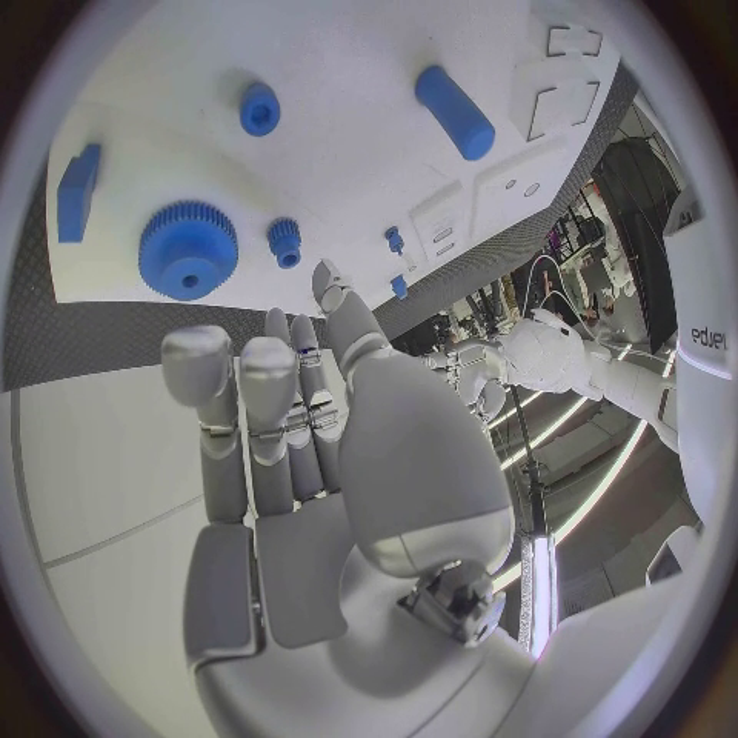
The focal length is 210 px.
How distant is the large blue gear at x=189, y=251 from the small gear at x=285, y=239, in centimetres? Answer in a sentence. The actual distance between the small gear at x=285, y=239 and the large blue gear at x=189, y=251 is close to 6 centimetres.
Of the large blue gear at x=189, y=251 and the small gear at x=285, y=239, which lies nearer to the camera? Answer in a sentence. Of the large blue gear at x=189, y=251 and the small gear at x=285, y=239, the one in front from the camera's view is the large blue gear.
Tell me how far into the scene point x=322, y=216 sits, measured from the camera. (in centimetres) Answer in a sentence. Point x=322, y=216 is at a depth of 13 centimetres.
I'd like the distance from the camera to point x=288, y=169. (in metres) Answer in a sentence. The camera sees point x=288, y=169 at a depth of 0.09 metres.
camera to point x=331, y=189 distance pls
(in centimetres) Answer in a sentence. The camera is separated from point x=331, y=189 by 11 centimetres.
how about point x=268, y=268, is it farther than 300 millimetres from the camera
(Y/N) N
